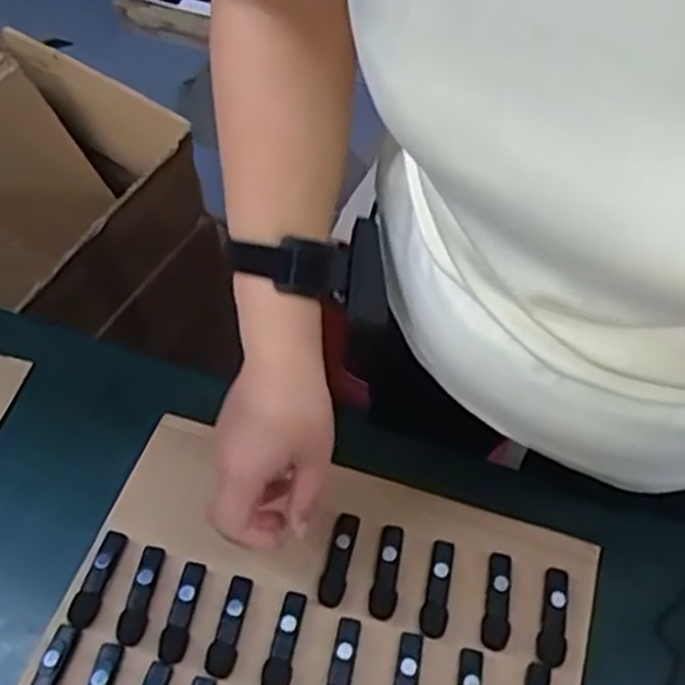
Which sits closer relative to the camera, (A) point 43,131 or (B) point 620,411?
(B) point 620,411

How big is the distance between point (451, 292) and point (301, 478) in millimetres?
146

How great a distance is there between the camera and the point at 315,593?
0.544 meters

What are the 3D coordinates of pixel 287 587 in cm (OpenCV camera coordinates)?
(-3.8, 17.0, 54.5)

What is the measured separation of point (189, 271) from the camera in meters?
1.063

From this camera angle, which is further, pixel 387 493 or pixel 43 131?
pixel 43 131

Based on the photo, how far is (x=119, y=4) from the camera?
5.838ft

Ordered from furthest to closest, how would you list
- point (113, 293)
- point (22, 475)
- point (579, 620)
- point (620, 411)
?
point (113, 293)
point (22, 475)
point (579, 620)
point (620, 411)

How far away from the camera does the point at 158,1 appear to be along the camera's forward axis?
5.746 feet

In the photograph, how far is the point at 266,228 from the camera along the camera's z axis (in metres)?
0.463

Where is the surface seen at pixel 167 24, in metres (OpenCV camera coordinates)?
(-0.404, -0.734, 1.798)

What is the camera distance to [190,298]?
3.566 feet

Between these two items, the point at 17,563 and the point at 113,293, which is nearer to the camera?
the point at 17,563

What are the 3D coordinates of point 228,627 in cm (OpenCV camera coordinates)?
(-7.6, 19.0, 52.7)

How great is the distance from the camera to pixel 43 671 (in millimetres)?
509

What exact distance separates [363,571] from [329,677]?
2.91 inches

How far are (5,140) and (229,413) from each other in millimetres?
642

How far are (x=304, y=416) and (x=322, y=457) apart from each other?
29 mm

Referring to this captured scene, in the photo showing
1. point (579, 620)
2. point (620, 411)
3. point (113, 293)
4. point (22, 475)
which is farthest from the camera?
point (113, 293)

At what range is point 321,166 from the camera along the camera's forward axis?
45.2cm

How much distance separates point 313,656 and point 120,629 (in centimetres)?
13.0

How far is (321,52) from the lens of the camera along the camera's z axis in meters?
0.427

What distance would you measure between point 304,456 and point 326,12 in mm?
257
